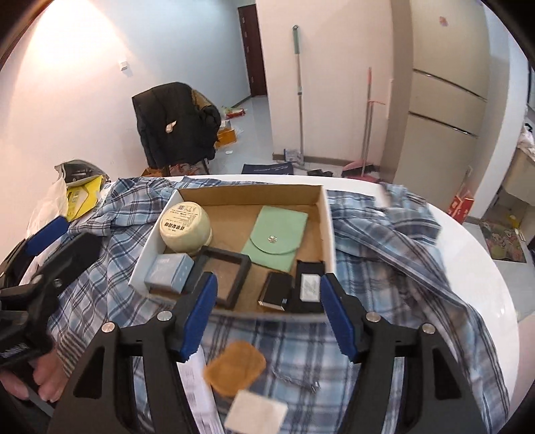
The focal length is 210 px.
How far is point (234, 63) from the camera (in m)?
2.933
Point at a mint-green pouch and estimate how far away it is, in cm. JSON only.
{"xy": [278, 234], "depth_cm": 28.1}
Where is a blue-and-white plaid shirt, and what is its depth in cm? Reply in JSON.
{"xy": [395, 254], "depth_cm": 20.9}
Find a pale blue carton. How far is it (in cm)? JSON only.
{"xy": [169, 272], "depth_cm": 22.1}
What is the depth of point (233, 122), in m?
2.752
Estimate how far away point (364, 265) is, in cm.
24.1
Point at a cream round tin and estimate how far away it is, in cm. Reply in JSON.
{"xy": [186, 227], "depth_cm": 25.2}
